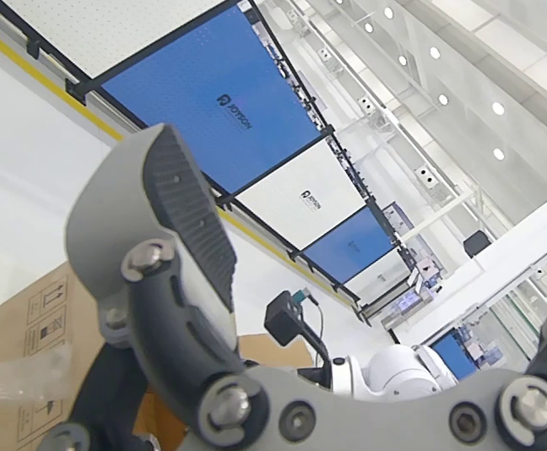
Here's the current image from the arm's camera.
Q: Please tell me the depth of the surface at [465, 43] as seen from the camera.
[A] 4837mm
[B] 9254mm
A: [B] 9254mm
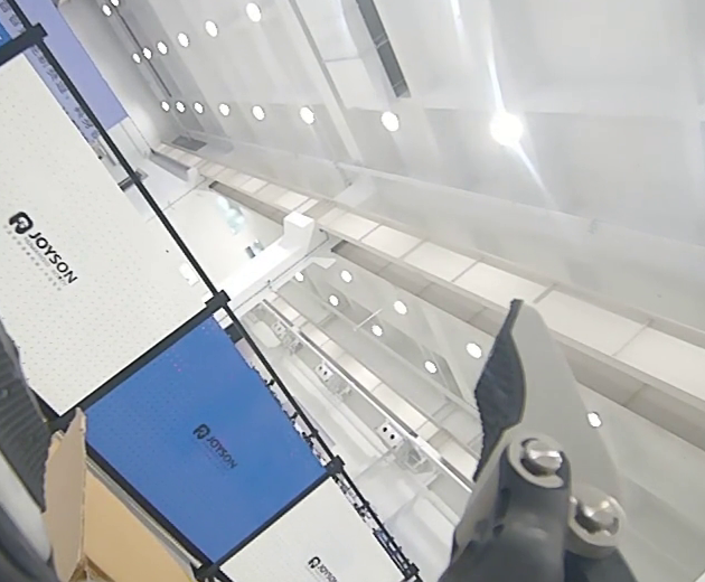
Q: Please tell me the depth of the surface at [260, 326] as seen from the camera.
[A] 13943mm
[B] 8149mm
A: [A] 13943mm
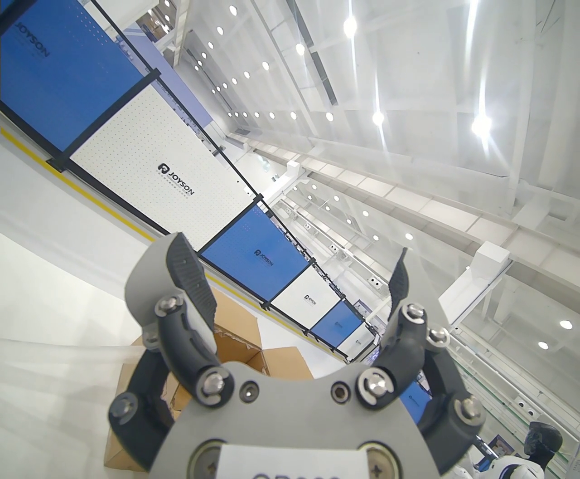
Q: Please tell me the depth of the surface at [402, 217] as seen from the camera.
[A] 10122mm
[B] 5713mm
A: [A] 10122mm
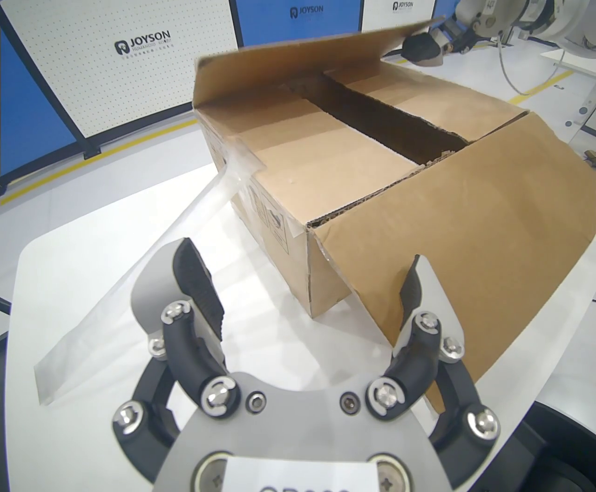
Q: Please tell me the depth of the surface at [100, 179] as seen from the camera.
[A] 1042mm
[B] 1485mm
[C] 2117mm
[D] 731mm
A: [B] 1485mm
